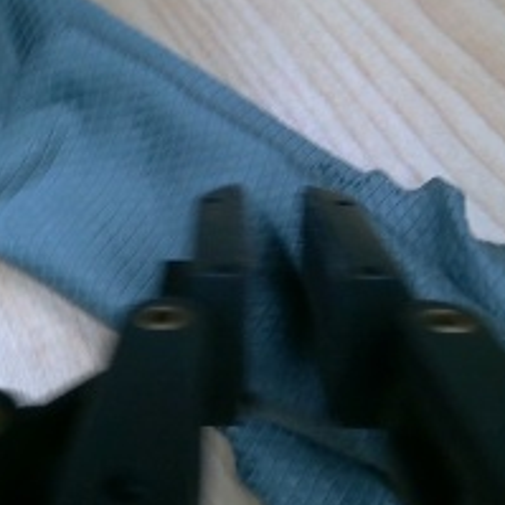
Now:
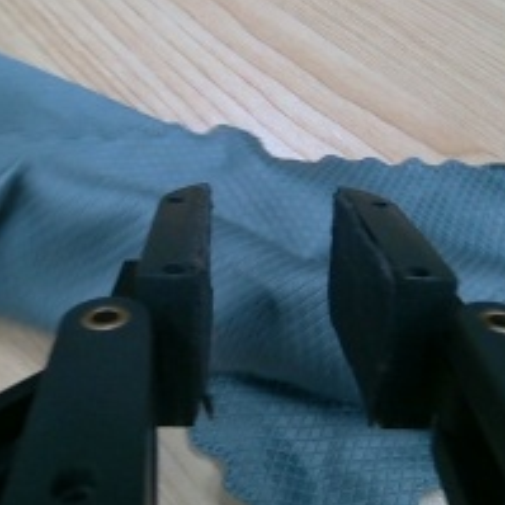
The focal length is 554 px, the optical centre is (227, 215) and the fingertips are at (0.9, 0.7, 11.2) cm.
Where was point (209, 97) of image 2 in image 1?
[366, 106]
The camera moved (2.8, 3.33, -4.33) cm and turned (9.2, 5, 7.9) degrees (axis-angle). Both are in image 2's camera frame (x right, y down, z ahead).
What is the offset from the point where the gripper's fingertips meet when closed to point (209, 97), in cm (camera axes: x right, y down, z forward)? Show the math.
In image 1: (366, 106)
Lens distortion: small
Corrected for the turn = (366, 106) rotated by (-9.2, -5, -7.9) degrees = (304, 183)
Shift in x = 304 - 209 = 95 px
Pixels from centre = 304 - 227 = 77 px
Depth = (focal length · move right - pixels from centre · move ahead) / shift = (554 · 2.8 - 77 · (-4.33)) / 95 = (1551.2 - (-333.41)) / 95 = 1884.61 / 95 = 19.8 cm
Right of the camera = (x - centre x) · depth / focal length = (209 - 227) · 19.8 / 554 = -0.6 cm
Down from the camera = (y - centre y) · depth / focal length = (97 - 215) · 19.8 / 554 = -4.2 cm
Offset = (right, down, depth) - fingertips = (-0.6, -4.2, 19.8) - (0.9, 0.7, 11.2) = (-1.5, -4.9, 8.6) cm
Would closing now pinch that exact spot? no
